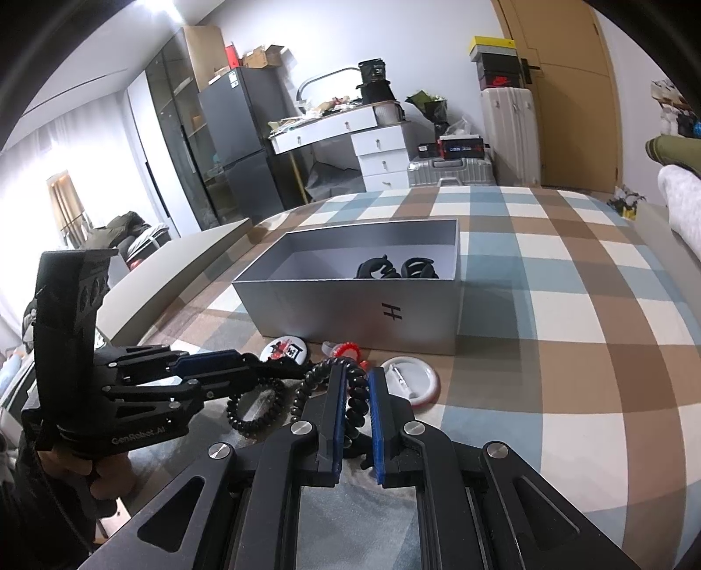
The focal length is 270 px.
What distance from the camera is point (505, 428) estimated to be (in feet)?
0.421

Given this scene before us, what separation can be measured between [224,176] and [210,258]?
221.0 centimetres

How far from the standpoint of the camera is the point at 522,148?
113.1cm

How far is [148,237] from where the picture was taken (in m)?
1.321

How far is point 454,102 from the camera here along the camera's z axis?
142.3 cm

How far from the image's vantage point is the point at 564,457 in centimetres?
9.9

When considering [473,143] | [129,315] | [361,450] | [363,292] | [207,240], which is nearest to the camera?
[361,450]

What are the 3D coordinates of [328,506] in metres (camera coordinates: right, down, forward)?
(-0.017, 0.110, 0.117)

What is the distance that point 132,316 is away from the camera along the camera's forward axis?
289 millimetres

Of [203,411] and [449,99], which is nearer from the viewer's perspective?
[203,411]

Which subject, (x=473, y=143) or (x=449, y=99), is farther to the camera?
(x=449, y=99)

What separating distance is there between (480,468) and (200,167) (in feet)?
9.429

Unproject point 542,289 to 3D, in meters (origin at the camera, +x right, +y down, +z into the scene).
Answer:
(0.170, -0.014, 0.208)

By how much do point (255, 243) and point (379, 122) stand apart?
1383mm

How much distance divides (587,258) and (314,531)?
13.91 inches

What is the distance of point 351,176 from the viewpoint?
1.907 m

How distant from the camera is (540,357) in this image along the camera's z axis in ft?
0.515

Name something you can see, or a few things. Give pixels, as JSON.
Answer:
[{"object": "black spiral hair tie", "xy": [350, 394]}]
